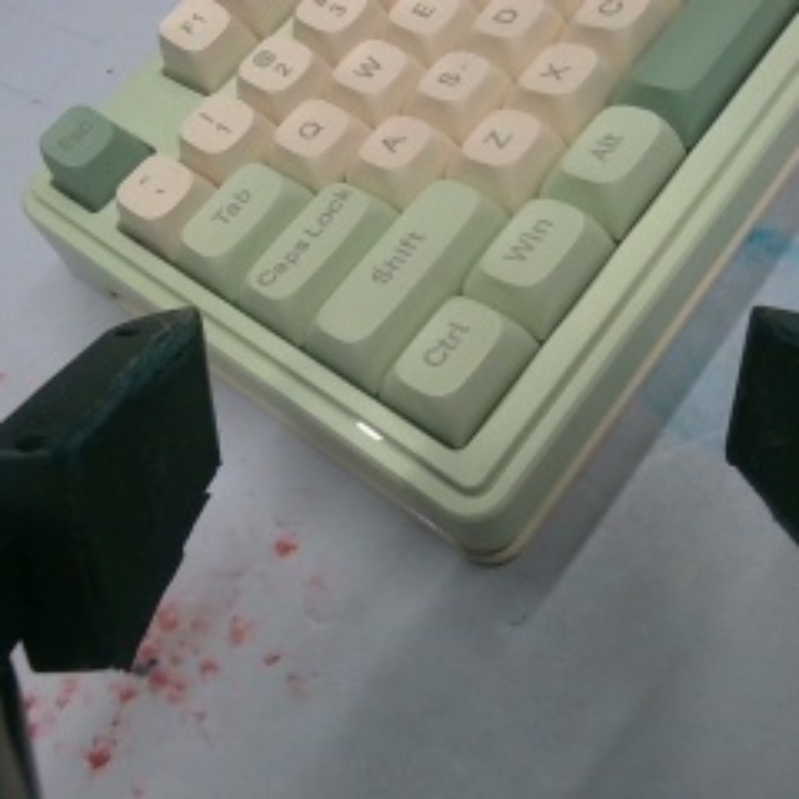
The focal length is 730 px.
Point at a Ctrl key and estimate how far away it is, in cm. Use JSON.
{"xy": [467, 354], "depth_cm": 11.6}
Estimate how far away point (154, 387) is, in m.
0.088
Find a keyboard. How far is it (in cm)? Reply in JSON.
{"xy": [437, 188], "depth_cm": 13.2}
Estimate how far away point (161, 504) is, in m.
0.088
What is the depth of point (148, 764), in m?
0.130
